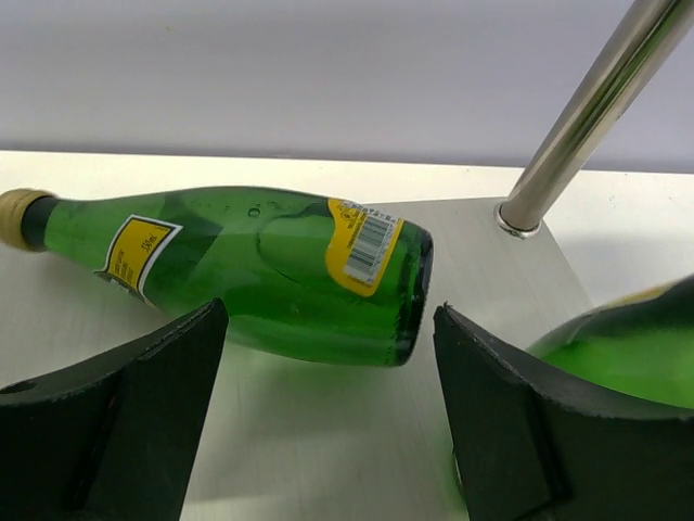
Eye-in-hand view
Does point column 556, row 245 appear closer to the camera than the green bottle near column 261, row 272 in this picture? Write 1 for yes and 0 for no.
0

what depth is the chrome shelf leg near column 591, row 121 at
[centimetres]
20.3cm

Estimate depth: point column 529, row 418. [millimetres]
73mm

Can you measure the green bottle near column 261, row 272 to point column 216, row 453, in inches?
3.1in

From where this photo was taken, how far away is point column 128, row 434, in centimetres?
8.4cm

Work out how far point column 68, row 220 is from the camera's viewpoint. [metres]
0.170m

